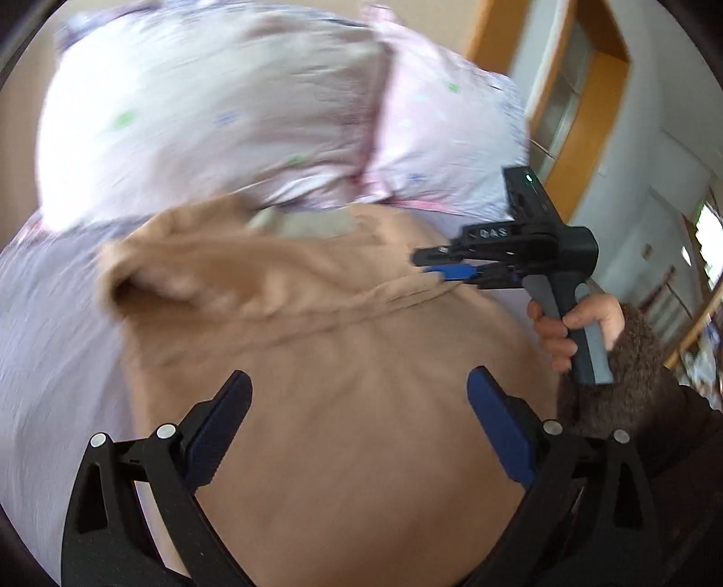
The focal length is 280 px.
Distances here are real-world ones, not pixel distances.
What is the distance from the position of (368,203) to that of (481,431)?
14.75 inches

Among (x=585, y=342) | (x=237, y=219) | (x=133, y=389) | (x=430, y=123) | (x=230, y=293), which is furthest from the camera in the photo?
(x=430, y=123)

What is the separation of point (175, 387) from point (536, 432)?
0.196 metres

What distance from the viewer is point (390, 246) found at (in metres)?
0.374

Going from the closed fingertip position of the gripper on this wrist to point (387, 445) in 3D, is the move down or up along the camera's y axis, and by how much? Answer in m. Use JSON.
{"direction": "down", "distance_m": 0.065}

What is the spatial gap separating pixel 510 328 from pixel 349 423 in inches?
9.60

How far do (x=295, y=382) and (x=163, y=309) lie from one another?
126mm

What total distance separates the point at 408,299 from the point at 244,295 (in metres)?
0.168

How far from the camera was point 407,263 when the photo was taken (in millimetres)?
352

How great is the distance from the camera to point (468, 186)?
52.7 cm

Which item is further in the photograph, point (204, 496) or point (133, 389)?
point (133, 389)

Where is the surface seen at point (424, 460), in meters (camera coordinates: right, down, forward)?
(0.047, 0.113, 0.164)

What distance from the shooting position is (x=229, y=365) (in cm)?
17.9

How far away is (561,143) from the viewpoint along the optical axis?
46.63 inches

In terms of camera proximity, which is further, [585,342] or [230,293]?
[230,293]

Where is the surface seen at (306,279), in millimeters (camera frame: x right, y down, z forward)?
(-51, -18, 275)

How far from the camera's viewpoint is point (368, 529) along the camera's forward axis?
0.393 feet

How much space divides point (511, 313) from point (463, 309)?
0.098 metres

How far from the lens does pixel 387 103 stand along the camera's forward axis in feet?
1.294

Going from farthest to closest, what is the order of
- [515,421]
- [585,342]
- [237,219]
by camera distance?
[237,219]
[585,342]
[515,421]

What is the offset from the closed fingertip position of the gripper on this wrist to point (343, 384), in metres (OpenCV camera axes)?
(-0.010, 0.029, 0.066)

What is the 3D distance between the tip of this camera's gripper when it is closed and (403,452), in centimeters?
8.6

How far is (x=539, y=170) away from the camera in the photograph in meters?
1.398

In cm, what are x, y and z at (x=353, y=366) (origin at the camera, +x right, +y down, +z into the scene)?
(-0.3, 5.4, 21.3)

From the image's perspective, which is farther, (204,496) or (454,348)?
(454,348)

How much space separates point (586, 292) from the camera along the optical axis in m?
0.172

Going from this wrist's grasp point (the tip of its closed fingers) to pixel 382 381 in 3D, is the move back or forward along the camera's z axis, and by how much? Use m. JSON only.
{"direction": "forward", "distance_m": 0.079}
